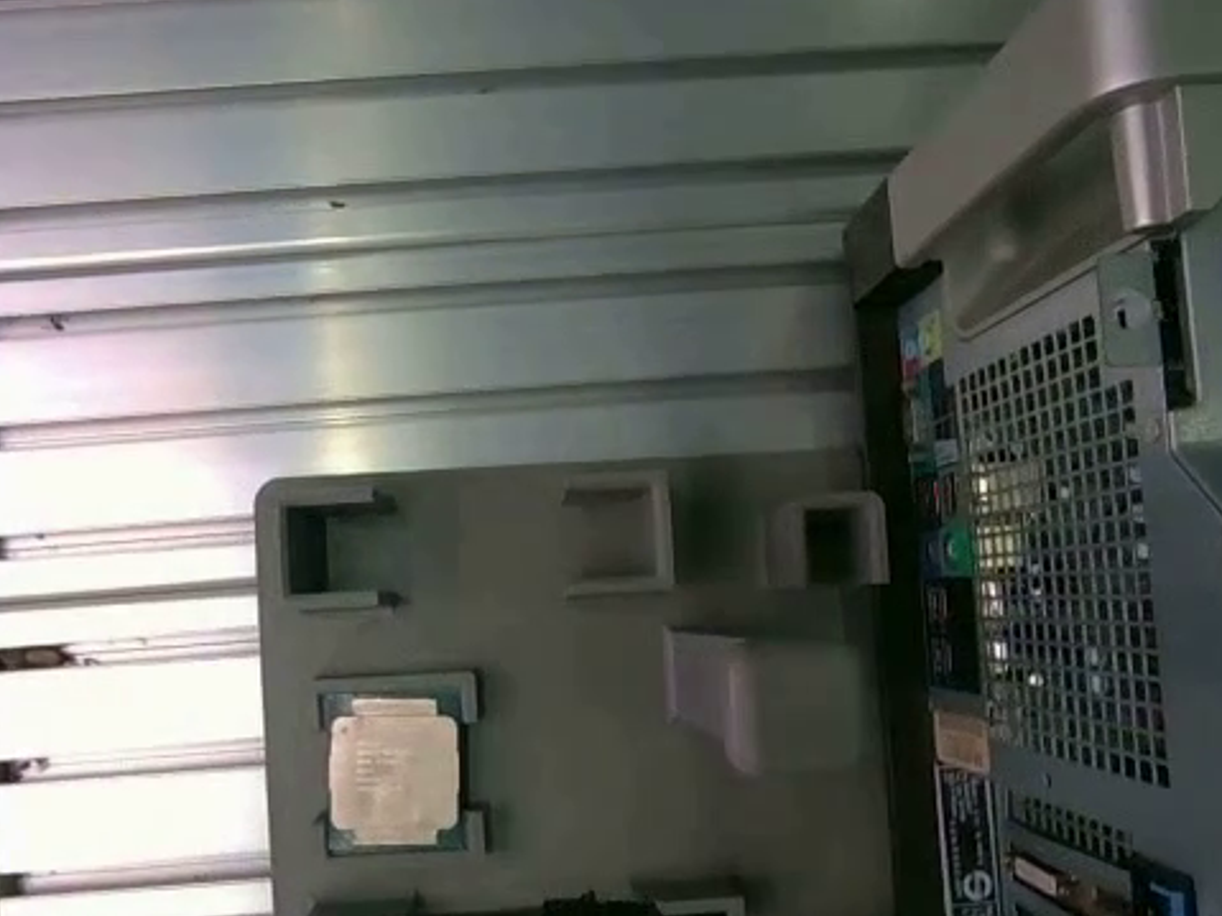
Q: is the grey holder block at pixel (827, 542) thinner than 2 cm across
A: No
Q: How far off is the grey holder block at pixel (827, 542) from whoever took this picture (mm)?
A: 350
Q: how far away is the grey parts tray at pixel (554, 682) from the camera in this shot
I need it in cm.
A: 35.4
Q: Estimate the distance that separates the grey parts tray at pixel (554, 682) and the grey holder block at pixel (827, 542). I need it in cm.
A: 10.7
